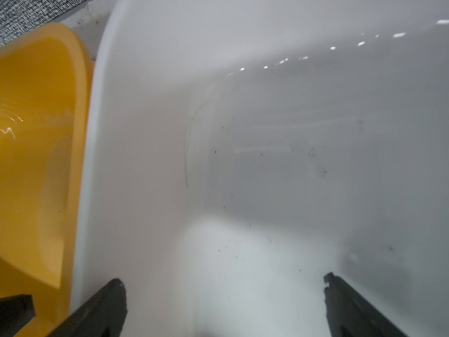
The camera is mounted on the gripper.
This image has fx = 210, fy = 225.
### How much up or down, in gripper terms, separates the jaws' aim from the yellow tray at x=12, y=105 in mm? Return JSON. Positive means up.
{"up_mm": 49}

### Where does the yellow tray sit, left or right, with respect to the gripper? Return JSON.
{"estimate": "left"}

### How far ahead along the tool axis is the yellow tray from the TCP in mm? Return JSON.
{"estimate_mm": 168}

